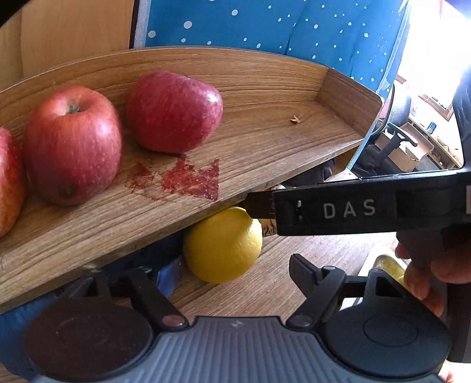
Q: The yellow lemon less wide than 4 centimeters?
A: no
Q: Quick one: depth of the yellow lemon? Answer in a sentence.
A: From the viewpoint of this photo, the yellow lemon is 13.6 centimeters away.
